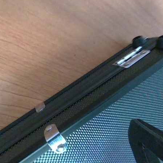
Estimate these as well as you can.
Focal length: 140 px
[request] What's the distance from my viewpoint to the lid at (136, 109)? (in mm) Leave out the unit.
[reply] 125
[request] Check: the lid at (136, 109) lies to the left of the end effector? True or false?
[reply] false
